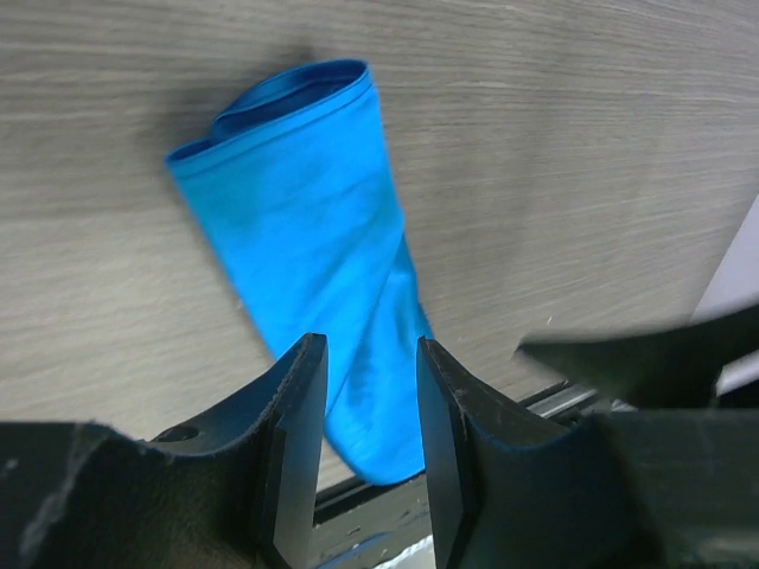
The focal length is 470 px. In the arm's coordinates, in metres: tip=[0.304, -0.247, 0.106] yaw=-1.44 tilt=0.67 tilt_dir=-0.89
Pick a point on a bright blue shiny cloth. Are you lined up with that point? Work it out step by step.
Bright blue shiny cloth: at (288, 190)
Going straight down, the gripper lands at: (278, 257)
Offset right in the picture ≈ 0.006 m
Offset up in the picture ≈ 0.030 m
Picture right, in the arm's axes = (cos(yaw), sin(yaw)) = (cos(-1.44), sin(-1.44)) = (0.130, -0.991)
Picture up, in the arm's axes = (-sin(yaw), cos(yaw)) = (0.991, 0.130)
Move = offset right * picture right + offset up * picture up = 0.006 * (0.130, -0.991) + 0.030 * (0.991, 0.130) = (0.031, -0.002) m
Goal = tip + move = (0.304, -0.247) + (0.031, -0.002) = (0.335, -0.249) m
Length of the move = sqrt(0.031^2 + (-0.002)^2) = 0.031 m
Lined up (within 0.02 m)? 0.031 >= 0.02, so no
